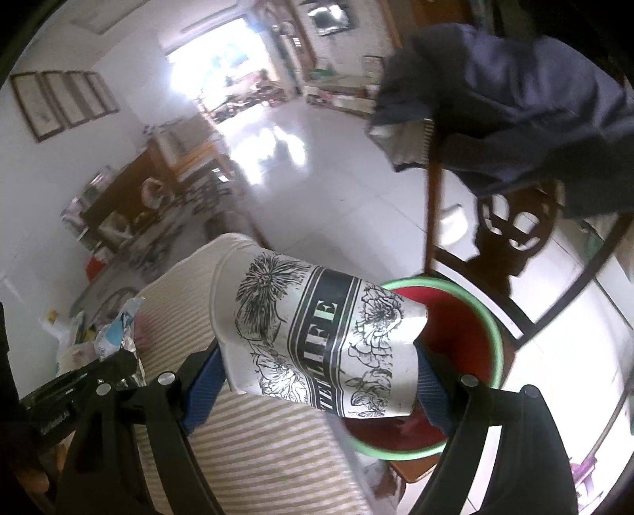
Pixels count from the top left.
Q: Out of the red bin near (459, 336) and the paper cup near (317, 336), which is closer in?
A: The paper cup
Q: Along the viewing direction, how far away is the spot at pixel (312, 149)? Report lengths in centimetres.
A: 215.3 cm
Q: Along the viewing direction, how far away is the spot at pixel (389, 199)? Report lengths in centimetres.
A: 140.8 cm
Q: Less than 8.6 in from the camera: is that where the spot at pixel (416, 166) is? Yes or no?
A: No
